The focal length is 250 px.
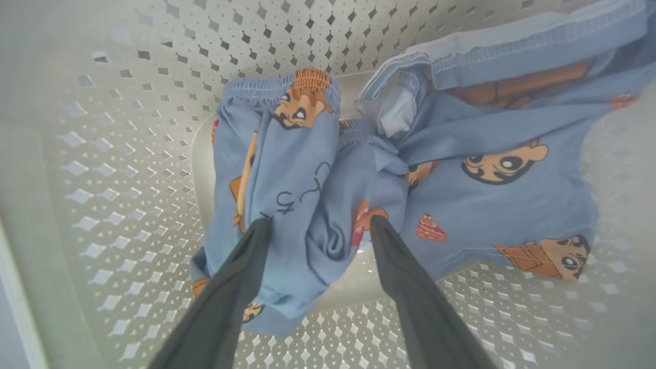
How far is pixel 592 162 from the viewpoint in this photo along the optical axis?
133mm

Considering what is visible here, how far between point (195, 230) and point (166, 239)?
0.065ft

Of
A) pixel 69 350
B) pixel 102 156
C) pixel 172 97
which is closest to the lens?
pixel 69 350

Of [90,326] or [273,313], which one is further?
[273,313]

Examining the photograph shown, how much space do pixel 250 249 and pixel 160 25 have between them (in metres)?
0.103

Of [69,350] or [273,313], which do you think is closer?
[69,350]

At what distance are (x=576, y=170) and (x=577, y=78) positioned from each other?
0.152ft

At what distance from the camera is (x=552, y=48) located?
93 millimetres

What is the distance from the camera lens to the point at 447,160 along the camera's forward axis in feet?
0.429

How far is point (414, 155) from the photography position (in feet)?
0.470

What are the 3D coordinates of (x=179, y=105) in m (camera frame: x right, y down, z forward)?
(-0.087, -0.042, 0.146)

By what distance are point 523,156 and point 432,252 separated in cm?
8.6

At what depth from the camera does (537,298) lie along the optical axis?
0.483ft

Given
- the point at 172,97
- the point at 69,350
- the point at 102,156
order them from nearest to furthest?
the point at 69,350
the point at 102,156
the point at 172,97

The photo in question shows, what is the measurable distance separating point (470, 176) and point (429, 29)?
8.6cm

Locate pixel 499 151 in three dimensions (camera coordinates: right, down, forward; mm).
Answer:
(78, -11, 112)

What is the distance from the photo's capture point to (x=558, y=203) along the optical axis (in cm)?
12.4

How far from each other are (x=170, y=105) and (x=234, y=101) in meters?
0.041

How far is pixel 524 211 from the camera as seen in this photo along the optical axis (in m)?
0.125

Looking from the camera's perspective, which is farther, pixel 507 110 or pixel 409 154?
pixel 409 154

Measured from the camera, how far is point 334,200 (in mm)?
99

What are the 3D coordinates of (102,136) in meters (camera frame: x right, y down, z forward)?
(-0.104, -0.019, 0.113)

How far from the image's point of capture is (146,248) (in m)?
0.126
